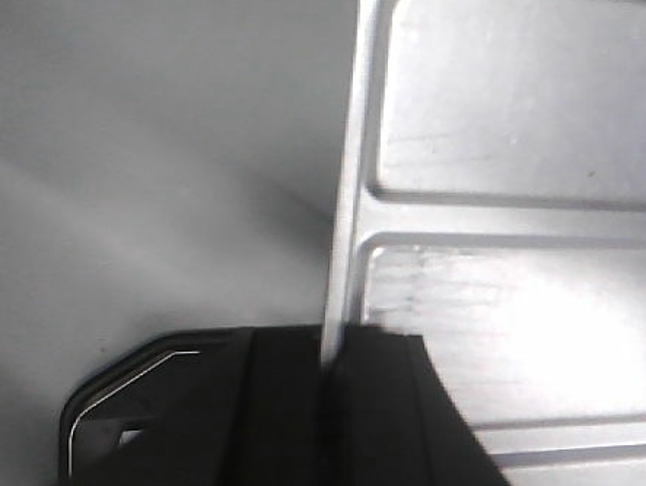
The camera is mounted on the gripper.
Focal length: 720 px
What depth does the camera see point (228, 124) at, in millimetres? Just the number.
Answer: 959
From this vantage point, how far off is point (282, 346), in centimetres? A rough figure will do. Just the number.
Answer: 12
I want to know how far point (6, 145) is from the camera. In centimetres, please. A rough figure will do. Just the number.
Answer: 96
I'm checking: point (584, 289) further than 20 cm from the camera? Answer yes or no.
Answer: No.
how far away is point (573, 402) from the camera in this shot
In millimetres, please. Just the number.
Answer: 178
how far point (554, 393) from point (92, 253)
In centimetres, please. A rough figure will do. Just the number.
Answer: 88
